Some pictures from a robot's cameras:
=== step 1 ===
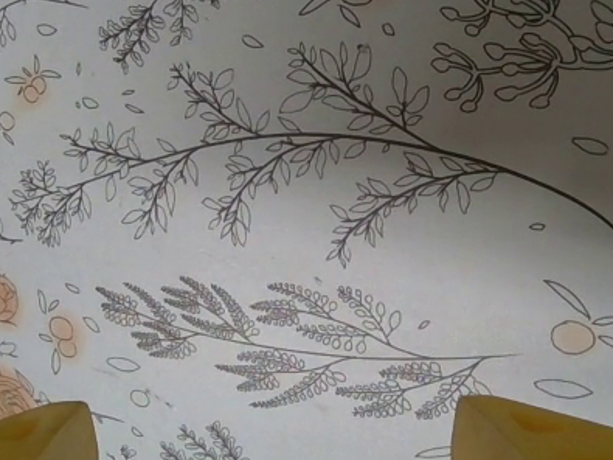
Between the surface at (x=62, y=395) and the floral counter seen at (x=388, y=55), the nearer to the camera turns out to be the floral counter seen at (x=388, y=55).
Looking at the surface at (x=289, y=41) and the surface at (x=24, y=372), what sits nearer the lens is the surface at (x=289, y=41).
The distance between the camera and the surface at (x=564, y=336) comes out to fourteen centimetres.
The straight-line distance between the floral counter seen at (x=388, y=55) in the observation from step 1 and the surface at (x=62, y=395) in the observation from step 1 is fourteen centimetres.
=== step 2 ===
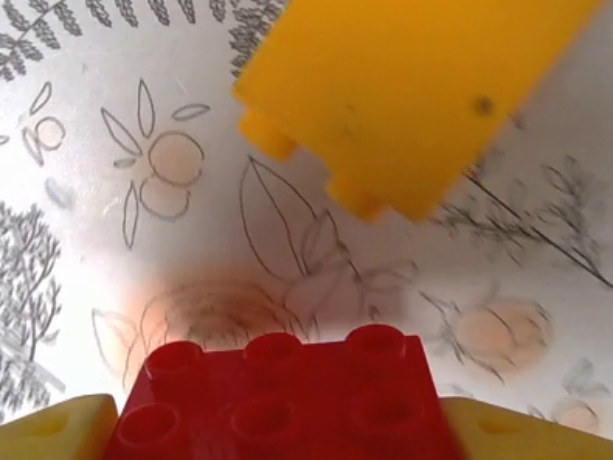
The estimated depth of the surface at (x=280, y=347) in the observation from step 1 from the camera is sixteen centimetres.
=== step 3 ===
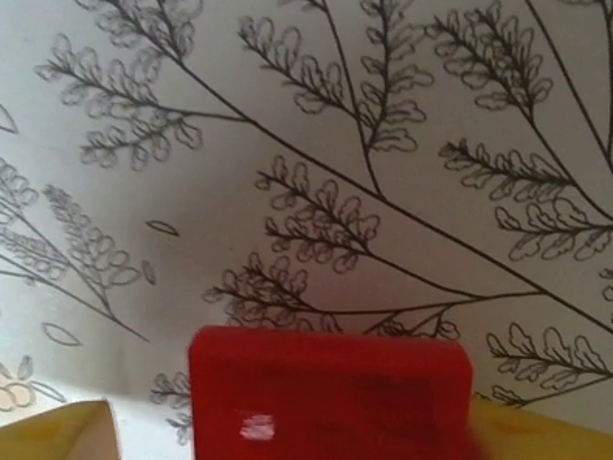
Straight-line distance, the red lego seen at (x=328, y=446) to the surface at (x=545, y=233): four centimetres.
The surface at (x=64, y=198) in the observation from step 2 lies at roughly eleven centimetres from the camera.
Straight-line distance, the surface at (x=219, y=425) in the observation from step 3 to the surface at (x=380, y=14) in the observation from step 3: six centimetres.
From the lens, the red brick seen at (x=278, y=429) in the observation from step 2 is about eight centimetres away.
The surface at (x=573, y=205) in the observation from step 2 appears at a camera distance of twelve centimetres.
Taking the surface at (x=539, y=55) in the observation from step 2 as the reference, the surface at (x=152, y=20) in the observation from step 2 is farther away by three centimetres.
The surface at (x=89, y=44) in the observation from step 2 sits ten centimetres from the camera.
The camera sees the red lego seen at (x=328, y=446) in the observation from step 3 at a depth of eight centimetres.
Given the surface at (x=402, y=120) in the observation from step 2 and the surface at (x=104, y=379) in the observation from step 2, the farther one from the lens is the surface at (x=104, y=379) in the observation from step 2.
